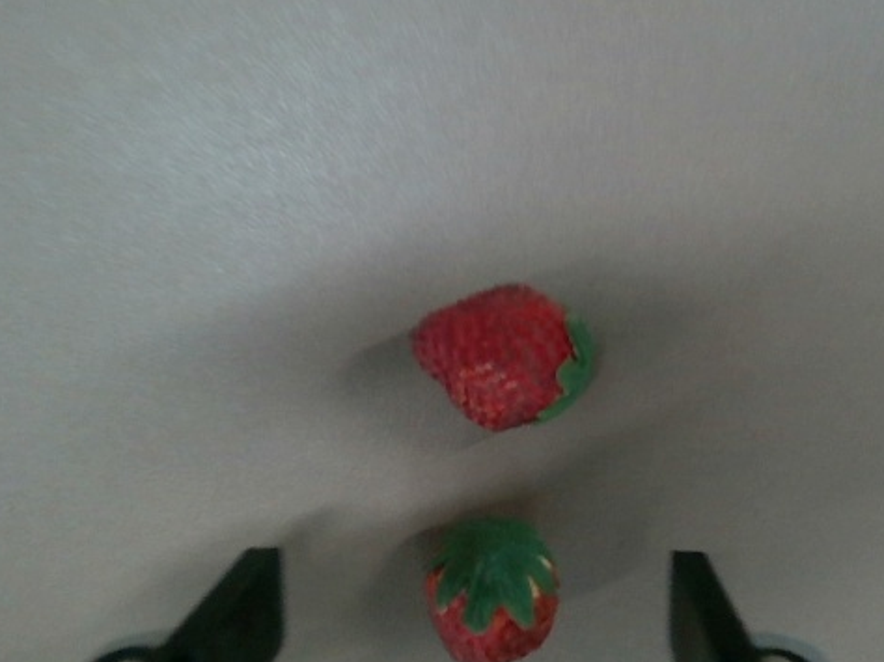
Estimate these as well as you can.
<question>At what distance from the camera does the strawberry at (506,351) appear? Give it in metres. Number only.</question>
<answer>0.15</answer>
<question>Check whether the width of the strawberry at (506,351) is under 0.02 metres. Reply YES or NO.</question>
<answer>NO</answer>
